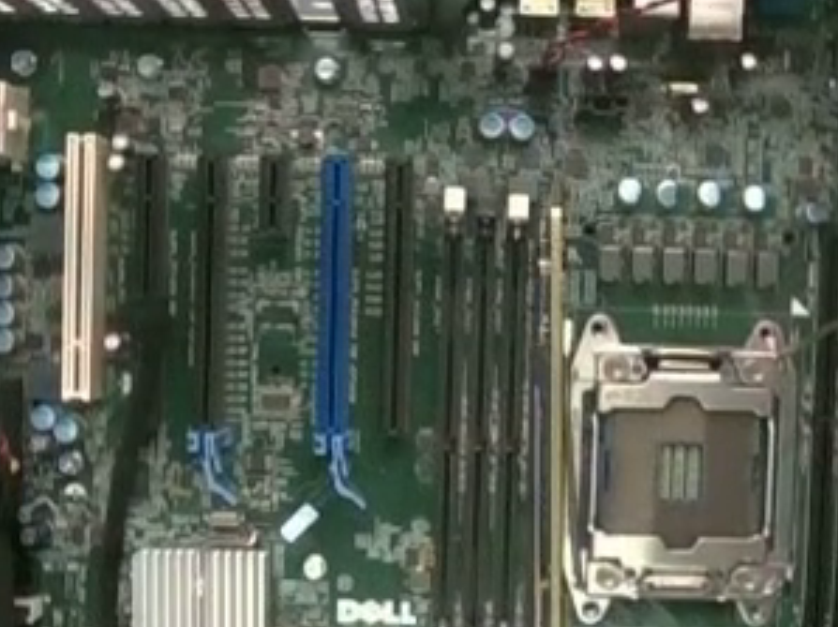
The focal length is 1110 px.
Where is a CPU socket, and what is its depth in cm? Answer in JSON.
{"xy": [681, 428], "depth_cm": 36.9}
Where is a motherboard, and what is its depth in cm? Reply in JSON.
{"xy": [462, 265], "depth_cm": 36.6}
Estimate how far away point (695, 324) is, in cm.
37.0
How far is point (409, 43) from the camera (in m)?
0.367
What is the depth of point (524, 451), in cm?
36.9
